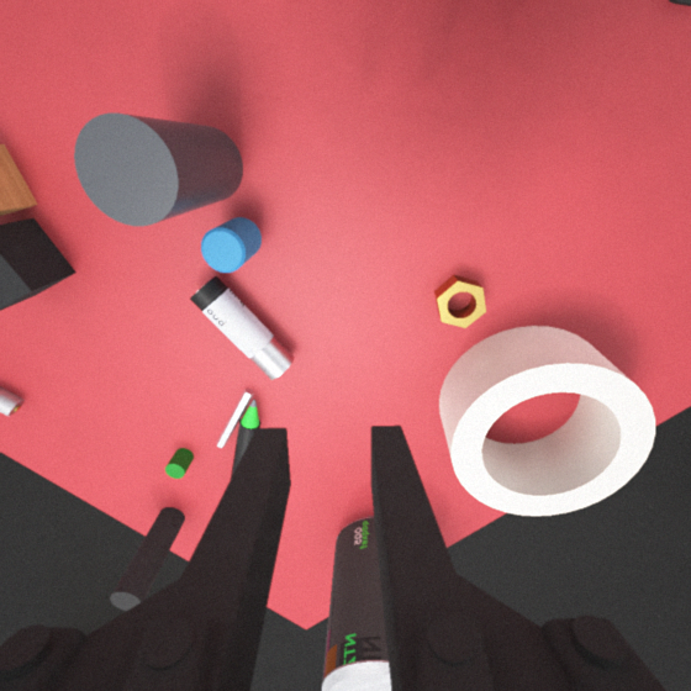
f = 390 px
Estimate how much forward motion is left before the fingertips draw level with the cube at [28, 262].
14.5 centimeters
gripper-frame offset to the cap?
left 11.9 centimeters; down 12.2 centimeters; forward 17.3 centimeters
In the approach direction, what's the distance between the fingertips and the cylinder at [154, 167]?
7.6 centimeters
